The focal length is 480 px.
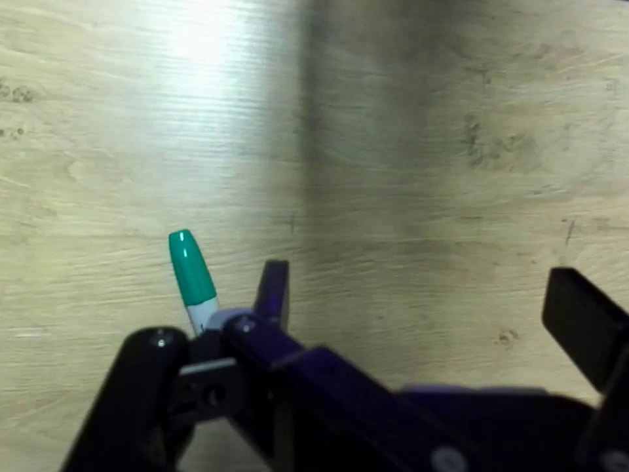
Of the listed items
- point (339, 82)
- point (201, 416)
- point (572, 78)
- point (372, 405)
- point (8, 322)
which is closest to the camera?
point (372, 405)

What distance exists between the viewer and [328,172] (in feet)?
1.192

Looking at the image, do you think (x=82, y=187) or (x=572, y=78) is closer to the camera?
(x=82, y=187)

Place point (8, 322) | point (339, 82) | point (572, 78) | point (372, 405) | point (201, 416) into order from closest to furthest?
1. point (372, 405)
2. point (201, 416)
3. point (8, 322)
4. point (339, 82)
5. point (572, 78)

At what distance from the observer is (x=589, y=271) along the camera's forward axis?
0.418 m

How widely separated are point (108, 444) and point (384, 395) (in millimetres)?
47

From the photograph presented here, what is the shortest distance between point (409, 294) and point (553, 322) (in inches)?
8.85

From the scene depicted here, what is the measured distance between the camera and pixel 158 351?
0.103 metres

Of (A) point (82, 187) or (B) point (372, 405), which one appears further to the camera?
(A) point (82, 187)

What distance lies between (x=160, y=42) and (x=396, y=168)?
195mm

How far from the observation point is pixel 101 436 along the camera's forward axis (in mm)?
81

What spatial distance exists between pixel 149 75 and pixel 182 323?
0.176 meters

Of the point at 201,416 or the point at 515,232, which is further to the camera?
the point at 515,232

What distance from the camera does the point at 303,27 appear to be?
1.179 ft

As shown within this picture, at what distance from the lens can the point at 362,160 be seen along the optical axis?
1.215ft

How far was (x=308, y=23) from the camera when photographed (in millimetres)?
360

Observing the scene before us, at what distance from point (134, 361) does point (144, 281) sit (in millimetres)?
249

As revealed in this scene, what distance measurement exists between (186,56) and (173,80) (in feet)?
0.067

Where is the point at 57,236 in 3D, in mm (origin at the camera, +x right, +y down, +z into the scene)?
(-172, 0, 323)

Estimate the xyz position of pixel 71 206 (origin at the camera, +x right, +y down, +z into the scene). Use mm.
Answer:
(-164, -20, 326)

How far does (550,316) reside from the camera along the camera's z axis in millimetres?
156

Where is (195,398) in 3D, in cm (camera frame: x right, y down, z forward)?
(-2.7, 3.8, 11.1)

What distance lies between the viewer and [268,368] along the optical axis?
9.5 centimetres
